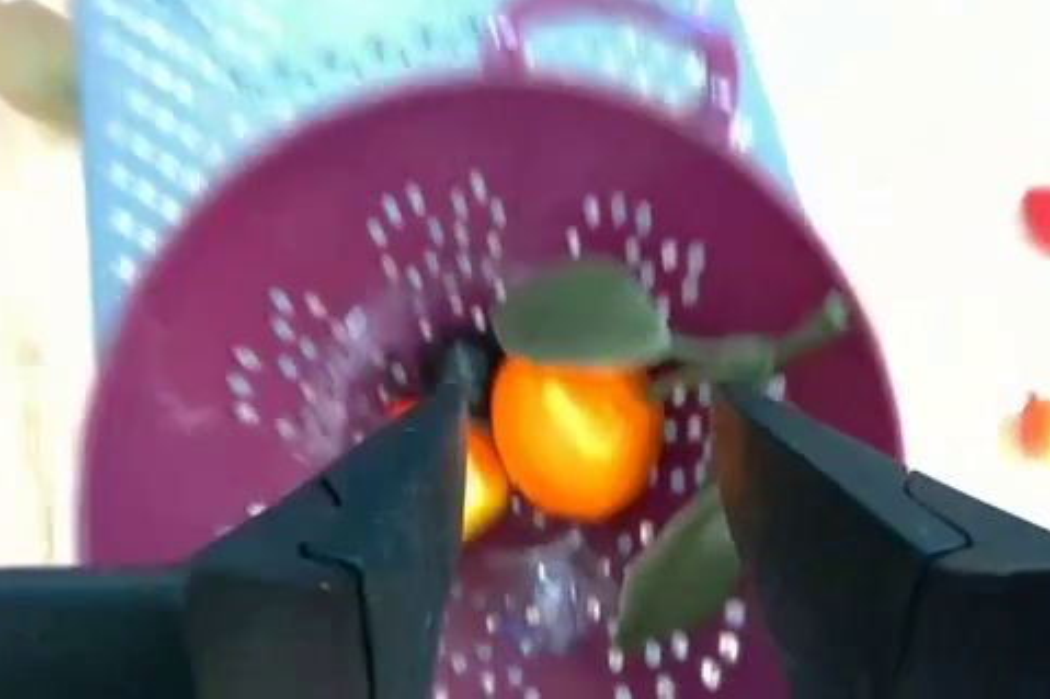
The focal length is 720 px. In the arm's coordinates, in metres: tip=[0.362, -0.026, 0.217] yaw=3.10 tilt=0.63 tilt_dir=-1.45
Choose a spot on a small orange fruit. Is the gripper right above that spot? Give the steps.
Small orange fruit: at (577, 417)
Where the gripper would land: (614, 444)
Error right in the picture ≈ -0.008 m
Error up in the picture ≈ 0.006 m
Picture right, in the arm's axes = (cos(yaw), sin(yaw)) = (cos(3.10), sin(3.10)) = (-0.999, 0.042)
Picture up, in the arm's axes = (-sin(yaw), cos(yaw)) = (-0.042, -0.999)
Move = error right × picture right + error up × picture up = -0.008 × (-0.999, 0.042) + 0.006 × (-0.042, -0.999) = (0.008, -0.006) m
Goal = tip + move = (0.362, -0.026) + (0.008, -0.006) = (0.370, -0.032) m
Distance to move = √(0.008² + (-0.006)²) = 0.010 m
Lined up (within 0.02 m)? 0.010 < 0.02, so yes
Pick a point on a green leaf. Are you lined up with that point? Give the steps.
Green leaf: at (577, 316)
Where the gripper would land: (614, 444)
Error right in the picture ≈ -0.007 m
Error up in the picture ≈ 0.028 m
Picture right, in the arm's axes = (cos(yaw), sin(yaw)) = (cos(3.10), sin(3.10)) = (-0.999, 0.042)
Picture up, in the arm's axes = (-sin(yaw), cos(yaw)) = (-0.042, -0.999)
Move = error right × picture right + error up × picture up = -0.007 × (-0.999, 0.042) + 0.028 × (-0.042, -0.999) = (0.006, -0.028) m
Goal = tip + move = (0.362, -0.026) + (0.006, -0.028) = (0.368, -0.054) m
Distance to move = √(0.006² + (-0.028)²) = 0.029 m
Lined up (within 0.02 m)? 0.029 ≥ 0.02, so no
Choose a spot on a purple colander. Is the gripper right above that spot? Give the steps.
Purple colander: at (266, 371)
Where the gripper would land: (614, 444)
Error right in the picture ≈ -0.081 m
Error up in the picture ≈ 0.017 m
Picture right, in the arm's axes = (cos(yaw), sin(yaw)) = (cos(3.10), sin(3.10)) = (-0.999, 0.042)
Picture up, in the arm's axes = (-sin(yaw), cos(yaw)) = (-0.042, -0.999)
Move = error right × picture right + error up × picture up = -0.081 × (-0.999, 0.042) + 0.017 × (-0.042, -0.999) = (0.080, -0.020) m
Goal = tip + move = (0.362, -0.026) + (0.080, -0.020) = (0.442, -0.046) m
Distance to move = √(0.080² + (-0.020)²) = 0.082 m
Lined up (within 0.02 m)? 0.082 ≥ 0.02, so no
